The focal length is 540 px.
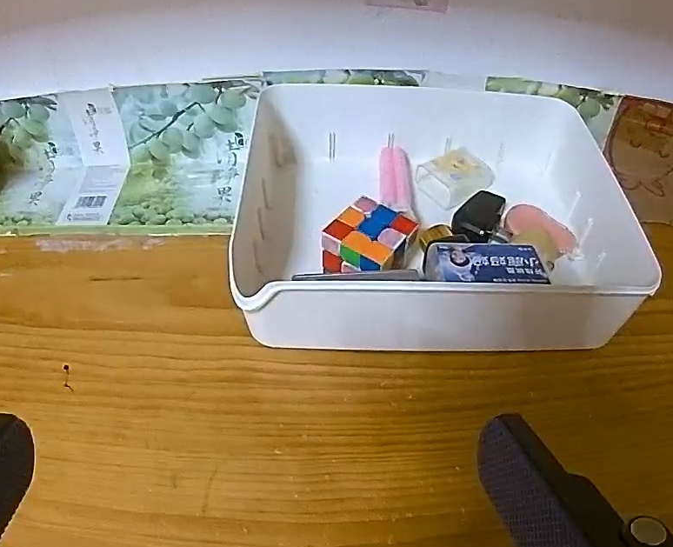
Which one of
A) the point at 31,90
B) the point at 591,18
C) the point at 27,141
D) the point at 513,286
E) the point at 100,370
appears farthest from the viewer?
the point at 27,141

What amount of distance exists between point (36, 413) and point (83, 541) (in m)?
0.111

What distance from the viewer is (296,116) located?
0.505 metres

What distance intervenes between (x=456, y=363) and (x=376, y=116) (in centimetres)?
25.1

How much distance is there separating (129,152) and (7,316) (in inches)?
8.73

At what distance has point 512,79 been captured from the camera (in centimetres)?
47.7

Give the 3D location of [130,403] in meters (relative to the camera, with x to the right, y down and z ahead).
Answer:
(-0.147, 0.095, 0.359)

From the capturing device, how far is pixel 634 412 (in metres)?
0.365

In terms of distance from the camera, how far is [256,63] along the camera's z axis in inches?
18.22

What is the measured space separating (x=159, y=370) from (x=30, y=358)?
11.3 cm

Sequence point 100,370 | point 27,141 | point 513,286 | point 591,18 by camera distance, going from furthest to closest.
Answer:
point 27,141, point 591,18, point 100,370, point 513,286

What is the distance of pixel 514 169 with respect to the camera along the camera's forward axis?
21.22 inches

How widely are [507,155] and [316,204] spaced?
21.1 cm

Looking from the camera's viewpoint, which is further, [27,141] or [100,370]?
[27,141]

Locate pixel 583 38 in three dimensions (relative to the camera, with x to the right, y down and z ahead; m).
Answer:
(0.247, -0.220, 0.441)

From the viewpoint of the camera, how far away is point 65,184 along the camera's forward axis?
520 mm

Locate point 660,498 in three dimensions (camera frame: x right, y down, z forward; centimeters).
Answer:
(24.6, 16.3, 31.7)

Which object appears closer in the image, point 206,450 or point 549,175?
point 206,450

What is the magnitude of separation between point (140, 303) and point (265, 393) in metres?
0.136

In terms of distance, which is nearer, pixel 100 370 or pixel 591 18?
pixel 100 370

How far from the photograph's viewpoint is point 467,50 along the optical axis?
1.500ft

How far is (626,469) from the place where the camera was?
0.334 meters

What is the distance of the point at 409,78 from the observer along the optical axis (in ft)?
1.575
